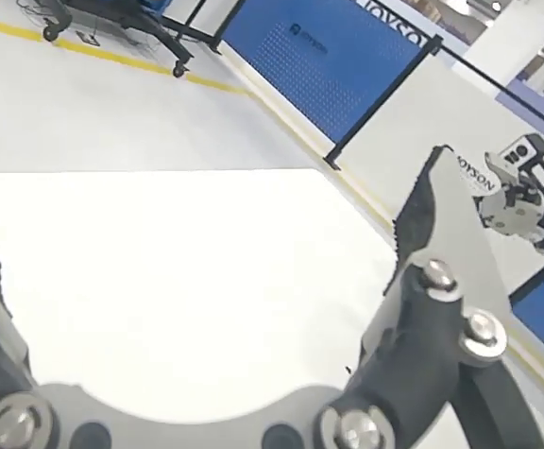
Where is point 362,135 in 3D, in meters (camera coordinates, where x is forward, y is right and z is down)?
(3.492, 0.678, -0.665)

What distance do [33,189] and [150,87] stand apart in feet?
7.065

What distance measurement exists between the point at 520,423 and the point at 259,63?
12.980ft

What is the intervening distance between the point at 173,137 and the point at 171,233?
172.2 centimetres

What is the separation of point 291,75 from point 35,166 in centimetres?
276.6

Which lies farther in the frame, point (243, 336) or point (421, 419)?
point (243, 336)

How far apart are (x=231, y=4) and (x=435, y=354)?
4.113 meters

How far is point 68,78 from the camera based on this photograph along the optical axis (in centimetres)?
177.9

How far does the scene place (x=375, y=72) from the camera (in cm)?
336.3

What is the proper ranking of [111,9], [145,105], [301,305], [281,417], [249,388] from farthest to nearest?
1. [111,9]
2. [145,105]
3. [301,305]
4. [249,388]
5. [281,417]

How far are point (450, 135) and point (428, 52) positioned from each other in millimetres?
595

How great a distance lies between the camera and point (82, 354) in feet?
0.939

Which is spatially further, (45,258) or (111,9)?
(111,9)

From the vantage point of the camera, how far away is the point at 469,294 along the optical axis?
0.097 meters

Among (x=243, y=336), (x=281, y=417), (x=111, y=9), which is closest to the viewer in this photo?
(x=281, y=417)

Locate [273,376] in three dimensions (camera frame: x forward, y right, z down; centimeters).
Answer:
(42.3, -0.1, 12.8)

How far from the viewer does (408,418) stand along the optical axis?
0.242ft

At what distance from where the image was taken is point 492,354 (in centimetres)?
8.8

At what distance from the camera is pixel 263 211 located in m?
0.652

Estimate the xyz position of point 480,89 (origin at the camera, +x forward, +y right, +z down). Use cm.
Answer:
(307.7, 136.6, -88.2)

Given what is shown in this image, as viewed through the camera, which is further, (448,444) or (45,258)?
(448,444)

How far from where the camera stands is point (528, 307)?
3147mm

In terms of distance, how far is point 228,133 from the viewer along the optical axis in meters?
2.611
